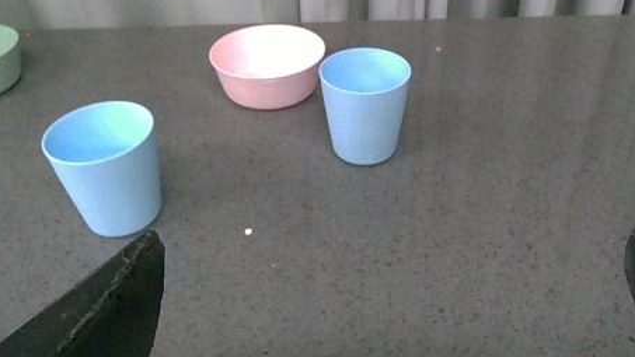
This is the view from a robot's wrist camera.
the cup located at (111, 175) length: 10.1 centimeters
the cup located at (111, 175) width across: 7.1 centimeters
